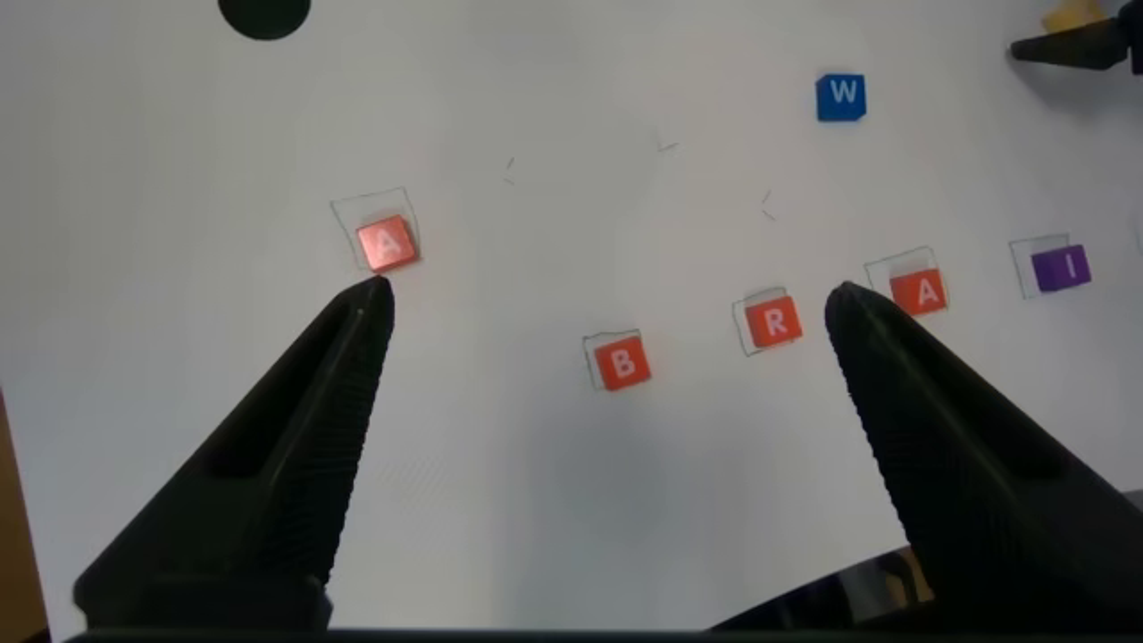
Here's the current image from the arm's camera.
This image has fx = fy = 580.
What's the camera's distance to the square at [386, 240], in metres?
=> 0.368 m.
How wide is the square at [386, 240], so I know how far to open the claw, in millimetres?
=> 30 mm.
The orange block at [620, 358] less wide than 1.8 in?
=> Yes.
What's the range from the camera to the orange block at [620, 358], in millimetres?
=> 382 mm.
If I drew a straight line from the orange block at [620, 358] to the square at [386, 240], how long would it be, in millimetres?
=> 169 mm.
